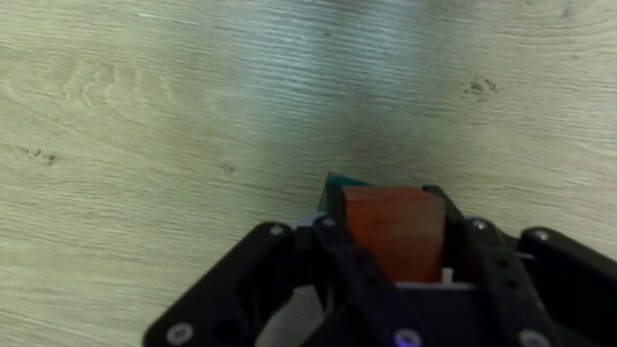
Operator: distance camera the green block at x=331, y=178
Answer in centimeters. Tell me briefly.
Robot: Roughly 24.1 centimetres from the viewpoint.
